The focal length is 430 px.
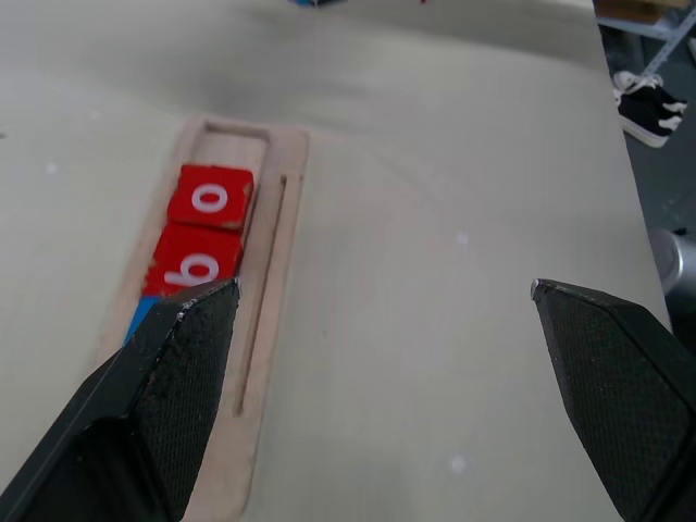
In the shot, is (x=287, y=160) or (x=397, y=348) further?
(x=287, y=160)

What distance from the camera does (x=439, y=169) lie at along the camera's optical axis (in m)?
0.216

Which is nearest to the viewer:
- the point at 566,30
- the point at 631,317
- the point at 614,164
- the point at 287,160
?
the point at 631,317

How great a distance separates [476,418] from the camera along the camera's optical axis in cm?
15.6

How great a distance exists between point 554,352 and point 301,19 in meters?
0.249

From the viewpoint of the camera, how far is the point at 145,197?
188 millimetres

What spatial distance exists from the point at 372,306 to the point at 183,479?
0.112 metres

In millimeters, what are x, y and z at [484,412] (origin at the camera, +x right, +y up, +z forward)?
(50, -55, 158)

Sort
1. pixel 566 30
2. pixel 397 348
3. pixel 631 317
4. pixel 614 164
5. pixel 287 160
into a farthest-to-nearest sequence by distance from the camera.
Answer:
pixel 566 30 → pixel 614 164 → pixel 287 160 → pixel 397 348 → pixel 631 317

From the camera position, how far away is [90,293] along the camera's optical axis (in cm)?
16.4

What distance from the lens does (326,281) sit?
178 mm

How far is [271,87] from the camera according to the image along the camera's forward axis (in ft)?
0.745

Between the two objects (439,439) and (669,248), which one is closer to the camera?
(439,439)

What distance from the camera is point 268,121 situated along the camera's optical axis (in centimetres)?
21.6

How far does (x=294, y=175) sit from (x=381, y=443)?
120 millimetres

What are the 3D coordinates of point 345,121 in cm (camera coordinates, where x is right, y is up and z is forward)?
(-0.2, 7.4, 22.3)

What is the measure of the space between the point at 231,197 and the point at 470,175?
0.386 ft

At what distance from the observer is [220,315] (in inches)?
3.53

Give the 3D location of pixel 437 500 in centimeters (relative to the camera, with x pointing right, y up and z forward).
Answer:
(3.0, -7.9, 14.1)

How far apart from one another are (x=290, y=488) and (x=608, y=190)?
0.693ft

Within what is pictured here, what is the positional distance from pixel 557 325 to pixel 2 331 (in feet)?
0.591

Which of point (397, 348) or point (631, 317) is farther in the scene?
point (397, 348)

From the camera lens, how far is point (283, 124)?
0.708 ft
